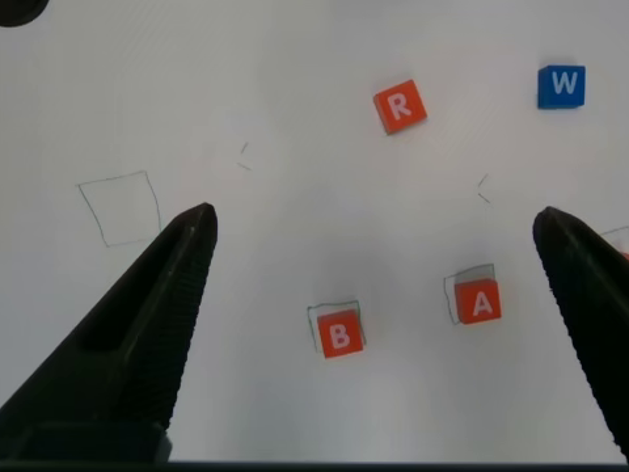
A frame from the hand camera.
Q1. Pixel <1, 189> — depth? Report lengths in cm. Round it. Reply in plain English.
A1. Depth: 32 cm.

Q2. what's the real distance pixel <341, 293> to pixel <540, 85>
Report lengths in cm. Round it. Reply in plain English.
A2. It's about 22 cm.

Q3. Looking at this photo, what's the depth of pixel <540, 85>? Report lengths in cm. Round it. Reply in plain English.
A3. Close to 31 cm.

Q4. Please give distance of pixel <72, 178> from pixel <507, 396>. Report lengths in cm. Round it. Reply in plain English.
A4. It comes to 38 cm.

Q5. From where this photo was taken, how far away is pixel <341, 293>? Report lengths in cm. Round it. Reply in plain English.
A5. It's about 33 cm away.

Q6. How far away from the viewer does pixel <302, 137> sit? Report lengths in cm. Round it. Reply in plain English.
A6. Maybe 32 cm.

